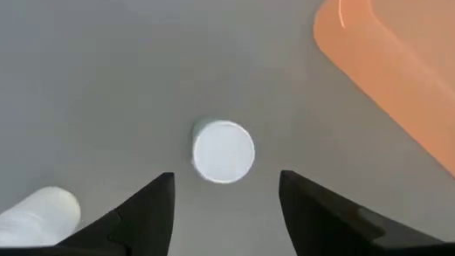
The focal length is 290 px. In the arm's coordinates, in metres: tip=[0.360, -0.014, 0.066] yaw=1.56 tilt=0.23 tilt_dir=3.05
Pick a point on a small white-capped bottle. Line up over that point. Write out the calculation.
Small white-capped bottle: pixel (224, 151)
Spot straight below the gripper: (232, 177)
Gap right in the image ≈ -0.003 m
Gap up in the image ≈ 0.012 m
Image right, in the arm's axes = (cos(yaw), sin(yaw)) = (cos(1.56), sin(1.56)) = (0.011, 1.000)
Image up, in the arm's axes = (-sin(yaw), cos(yaw)) = (-1.000, 0.011)
Move = gap right · image right + gap up · image up = -0.003 · (0.011, 1.000) + 0.012 · (-1.000, 0.011) = (-0.012, -0.003) m
Target = tip + move = (0.360, -0.014) + (-0.012, -0.003) = (0.348, -0.017) m
Length of the move = √((-0.012)² + (-0.003)²) = 0.012 m
Lined up before moving (within 0.02 m)? 0.012 < 0.02, so yes
